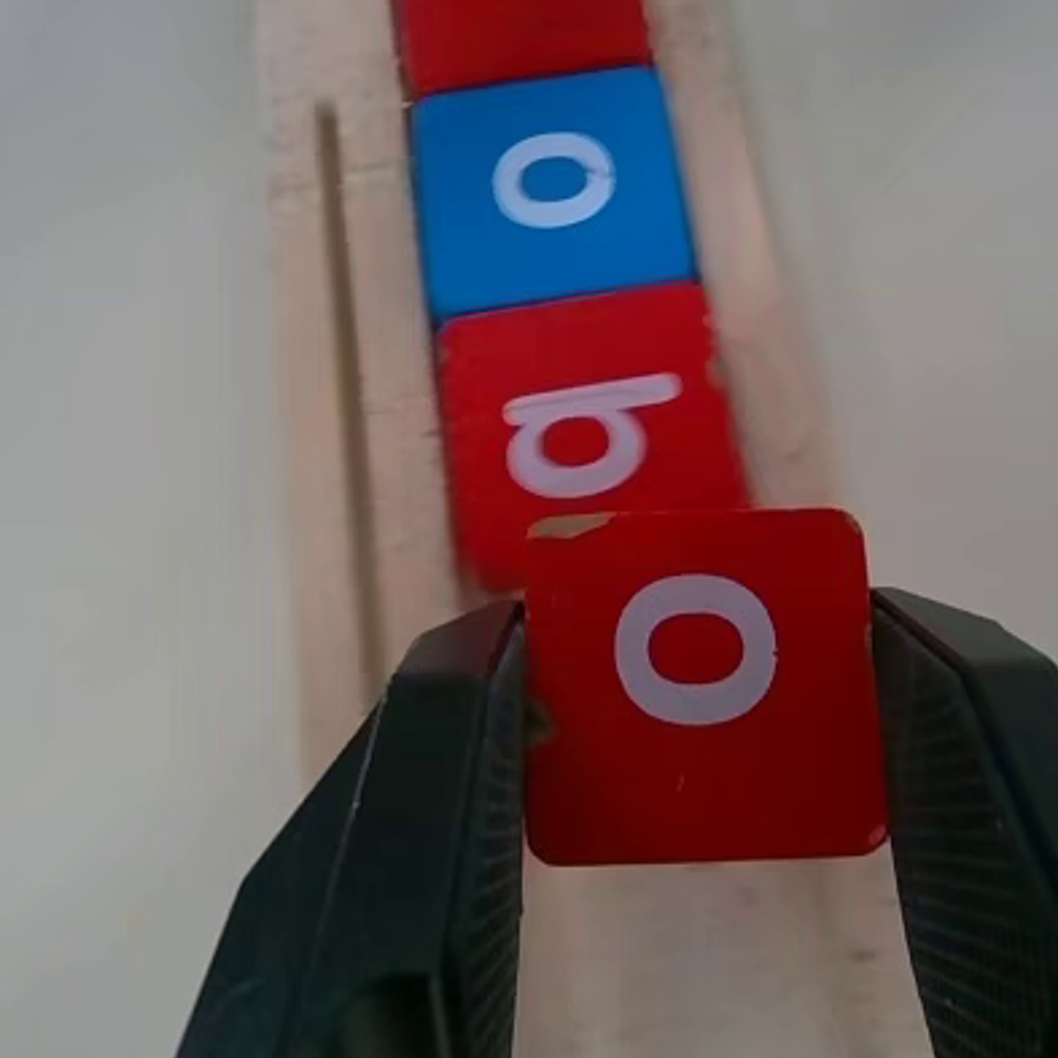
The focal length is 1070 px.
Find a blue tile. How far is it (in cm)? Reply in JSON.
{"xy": [547, 192], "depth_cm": 13.2}
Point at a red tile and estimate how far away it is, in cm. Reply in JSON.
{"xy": [698, 639], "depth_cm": 9.6}
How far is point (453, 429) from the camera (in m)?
0.12
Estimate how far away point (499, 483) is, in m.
0.12
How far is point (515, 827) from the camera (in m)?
0.09
